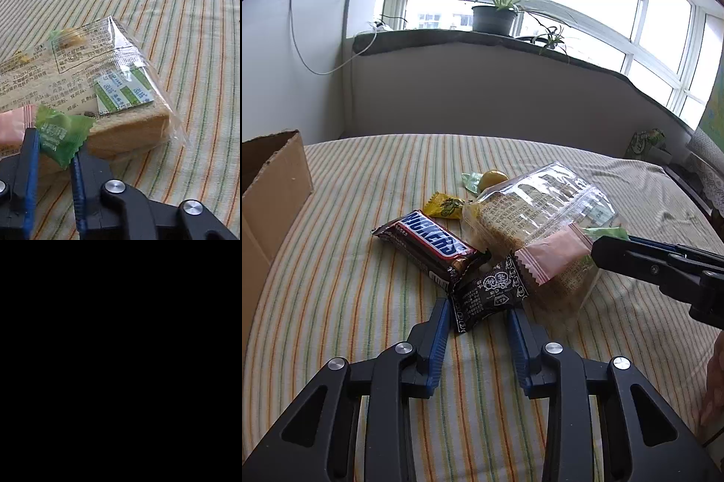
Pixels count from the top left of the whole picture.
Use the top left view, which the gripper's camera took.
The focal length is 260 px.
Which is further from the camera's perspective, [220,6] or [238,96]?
[220,6]

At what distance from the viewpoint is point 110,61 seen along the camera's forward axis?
5.64 inches

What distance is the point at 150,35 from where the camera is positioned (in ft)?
0.668

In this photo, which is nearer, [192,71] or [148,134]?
[148,134]

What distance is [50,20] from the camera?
247 mm

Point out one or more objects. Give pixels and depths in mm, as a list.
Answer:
- green candy packet (59,131): 112 mm
- bread bag (90,92): 139 mm

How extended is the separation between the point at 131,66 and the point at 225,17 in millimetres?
116

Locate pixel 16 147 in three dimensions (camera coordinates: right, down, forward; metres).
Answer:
(-0.052, 0.015, 0.124)

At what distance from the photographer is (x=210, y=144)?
0.473 feet

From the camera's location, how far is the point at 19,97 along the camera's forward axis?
5.74 inches

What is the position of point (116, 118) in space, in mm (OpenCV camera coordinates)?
(-2, -1, 129)

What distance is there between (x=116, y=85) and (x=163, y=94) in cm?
2.6

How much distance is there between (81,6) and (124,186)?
218mm

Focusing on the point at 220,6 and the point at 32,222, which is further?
the point at 220,6

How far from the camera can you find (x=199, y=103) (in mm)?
160

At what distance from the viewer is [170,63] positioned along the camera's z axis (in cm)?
18.3

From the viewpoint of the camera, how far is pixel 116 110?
131 millimetres

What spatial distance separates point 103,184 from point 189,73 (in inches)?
4.56
